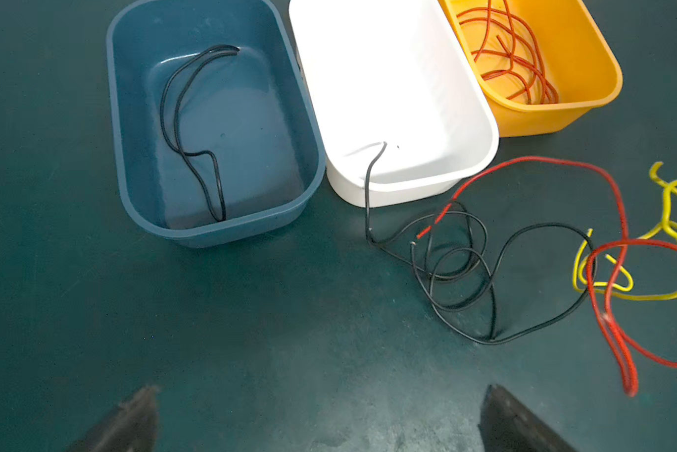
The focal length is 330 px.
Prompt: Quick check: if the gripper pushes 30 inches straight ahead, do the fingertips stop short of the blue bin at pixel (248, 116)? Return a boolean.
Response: False

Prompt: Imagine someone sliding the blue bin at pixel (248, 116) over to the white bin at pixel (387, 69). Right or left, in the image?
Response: Right

